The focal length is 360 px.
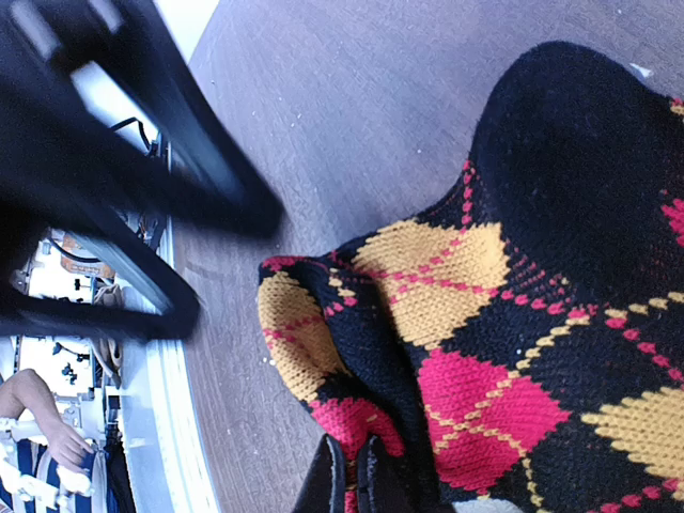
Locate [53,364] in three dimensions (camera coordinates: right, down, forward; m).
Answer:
(-2.707, 1.021, 2.472)

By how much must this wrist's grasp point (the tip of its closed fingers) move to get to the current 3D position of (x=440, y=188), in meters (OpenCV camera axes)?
(0.023, -0.072, 0.002)

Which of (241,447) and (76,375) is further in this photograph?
(76,375)

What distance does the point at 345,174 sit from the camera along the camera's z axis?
0.13 metres

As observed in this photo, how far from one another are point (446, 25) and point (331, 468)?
129 mm

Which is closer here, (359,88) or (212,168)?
(212,168)

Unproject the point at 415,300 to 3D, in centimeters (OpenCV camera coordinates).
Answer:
(1.5, 1.0, 8.0)

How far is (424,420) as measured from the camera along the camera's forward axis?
0.08 m

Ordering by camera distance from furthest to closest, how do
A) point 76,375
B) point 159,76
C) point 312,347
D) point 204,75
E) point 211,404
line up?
point 76,375 → point 204,75 → point 211,404 → point 312,347 → point 159,76

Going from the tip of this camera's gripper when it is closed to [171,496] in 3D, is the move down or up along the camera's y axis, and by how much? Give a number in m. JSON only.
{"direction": "down", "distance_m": 0.184}

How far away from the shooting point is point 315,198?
0.14 m

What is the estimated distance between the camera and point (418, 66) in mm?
104

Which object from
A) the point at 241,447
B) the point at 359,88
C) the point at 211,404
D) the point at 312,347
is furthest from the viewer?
the point at 211,404

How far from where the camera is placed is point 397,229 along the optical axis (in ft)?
0.28

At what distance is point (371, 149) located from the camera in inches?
4.60

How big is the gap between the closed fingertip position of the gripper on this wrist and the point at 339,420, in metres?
0.02

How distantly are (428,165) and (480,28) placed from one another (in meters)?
0.04

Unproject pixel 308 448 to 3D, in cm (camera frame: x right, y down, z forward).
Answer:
(-1.5, 7.4, 12.4)

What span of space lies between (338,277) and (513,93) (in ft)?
0.19

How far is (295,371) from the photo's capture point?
8.6 centimetres

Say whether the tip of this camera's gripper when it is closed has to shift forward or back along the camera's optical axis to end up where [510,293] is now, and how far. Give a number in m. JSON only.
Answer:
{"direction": "back", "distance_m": 0.025}

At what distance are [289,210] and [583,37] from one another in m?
0.12

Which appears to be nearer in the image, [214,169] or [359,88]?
[214,169]

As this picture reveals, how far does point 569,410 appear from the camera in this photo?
0.171 ft

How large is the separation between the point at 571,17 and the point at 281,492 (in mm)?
198

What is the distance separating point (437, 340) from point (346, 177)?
0.07 m

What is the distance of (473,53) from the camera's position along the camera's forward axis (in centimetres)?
8.8
